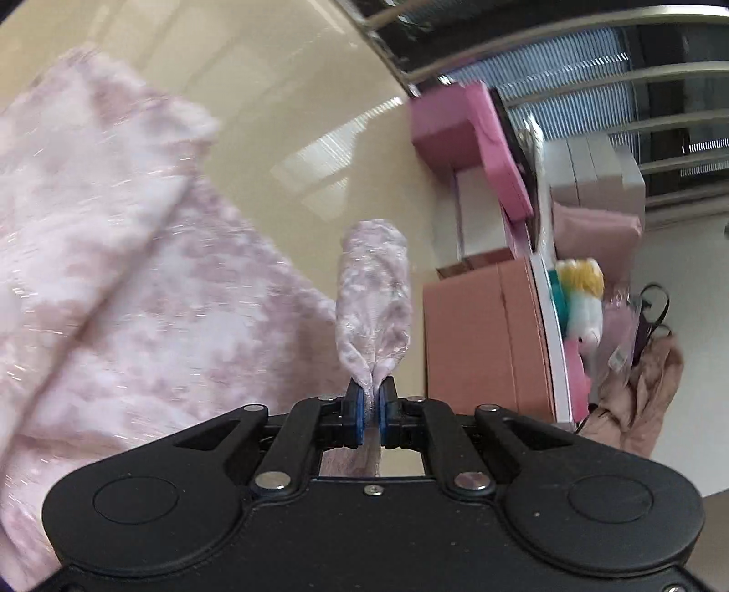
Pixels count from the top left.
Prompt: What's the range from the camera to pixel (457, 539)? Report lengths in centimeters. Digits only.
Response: 5

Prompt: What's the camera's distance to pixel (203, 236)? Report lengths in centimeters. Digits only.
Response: 17

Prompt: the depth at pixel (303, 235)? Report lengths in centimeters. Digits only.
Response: 24

